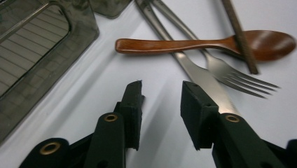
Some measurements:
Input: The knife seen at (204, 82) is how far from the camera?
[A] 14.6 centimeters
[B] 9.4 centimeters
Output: A
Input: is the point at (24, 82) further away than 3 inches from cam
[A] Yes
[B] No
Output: A
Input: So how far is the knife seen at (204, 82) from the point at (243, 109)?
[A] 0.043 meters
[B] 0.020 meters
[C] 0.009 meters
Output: A
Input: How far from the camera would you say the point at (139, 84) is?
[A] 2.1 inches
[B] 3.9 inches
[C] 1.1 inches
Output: B
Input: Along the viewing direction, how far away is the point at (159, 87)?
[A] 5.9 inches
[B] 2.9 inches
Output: A
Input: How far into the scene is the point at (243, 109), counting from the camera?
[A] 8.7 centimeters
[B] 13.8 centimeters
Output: B
